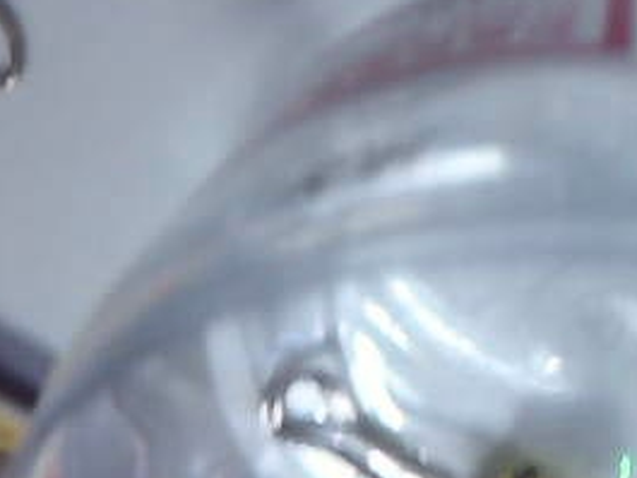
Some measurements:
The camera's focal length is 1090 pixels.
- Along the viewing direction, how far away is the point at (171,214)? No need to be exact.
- 15 cm
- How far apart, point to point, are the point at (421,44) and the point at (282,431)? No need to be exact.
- 6 cm
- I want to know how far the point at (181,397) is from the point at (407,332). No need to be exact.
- 3 cm
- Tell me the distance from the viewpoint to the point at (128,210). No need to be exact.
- 15 cm
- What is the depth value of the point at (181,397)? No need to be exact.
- 16 cm
